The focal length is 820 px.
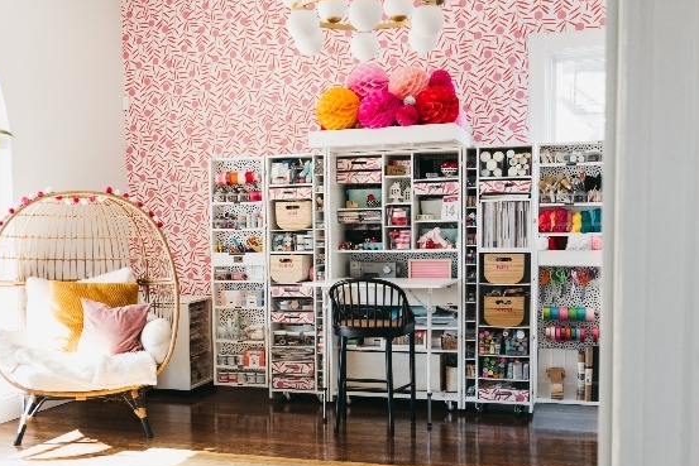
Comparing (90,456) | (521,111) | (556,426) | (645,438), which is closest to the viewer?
(645,438)

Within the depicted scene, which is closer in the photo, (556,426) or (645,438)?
(645,438)

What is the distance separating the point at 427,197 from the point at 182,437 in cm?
226

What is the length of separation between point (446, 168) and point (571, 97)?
43.5 inches

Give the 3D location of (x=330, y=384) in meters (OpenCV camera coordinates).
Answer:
(-0.13, 1.01, 5.38)

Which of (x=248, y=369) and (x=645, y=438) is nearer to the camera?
(x=645, y=438)

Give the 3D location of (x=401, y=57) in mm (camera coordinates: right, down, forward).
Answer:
(362, -1249, 6006)

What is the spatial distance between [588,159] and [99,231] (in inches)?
135

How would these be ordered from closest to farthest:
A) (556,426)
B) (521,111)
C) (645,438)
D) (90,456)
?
(645,438) < (90,456) < (556,426) < (521,111)

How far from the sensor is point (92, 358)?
456 cm

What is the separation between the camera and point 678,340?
3.79 feet

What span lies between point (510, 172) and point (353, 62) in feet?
5.13

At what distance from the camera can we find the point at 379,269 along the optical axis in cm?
563

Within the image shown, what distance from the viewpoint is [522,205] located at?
17.2ft

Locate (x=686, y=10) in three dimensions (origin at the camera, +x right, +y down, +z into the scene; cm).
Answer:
(45, -30, 115)

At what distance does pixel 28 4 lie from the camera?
5.44 m

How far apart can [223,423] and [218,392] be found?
1019mm

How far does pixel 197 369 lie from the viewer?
5.88 metres

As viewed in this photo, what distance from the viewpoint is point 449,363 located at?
532cm

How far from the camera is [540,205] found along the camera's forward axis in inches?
214

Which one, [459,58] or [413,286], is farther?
[459,58]

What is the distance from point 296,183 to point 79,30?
2049mm

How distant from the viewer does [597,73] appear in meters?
5.74
